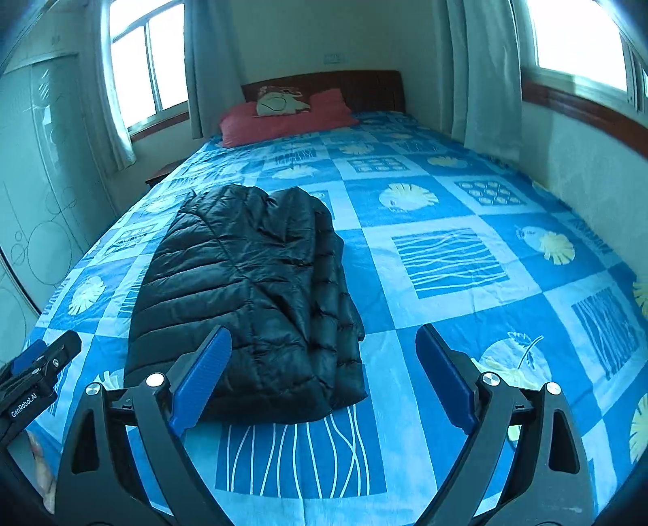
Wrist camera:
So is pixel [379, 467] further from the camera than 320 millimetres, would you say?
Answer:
No
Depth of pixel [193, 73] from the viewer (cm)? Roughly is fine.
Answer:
Its depth is about 115 centimetres.
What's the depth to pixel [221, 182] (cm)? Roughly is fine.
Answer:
Somewhere near 75 centimetres.
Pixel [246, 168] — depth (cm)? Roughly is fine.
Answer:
It's 82 centimetres away.
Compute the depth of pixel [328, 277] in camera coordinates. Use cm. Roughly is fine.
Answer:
Its depth is about 26 centimetres.
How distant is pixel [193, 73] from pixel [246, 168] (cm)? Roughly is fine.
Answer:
119 centimetres
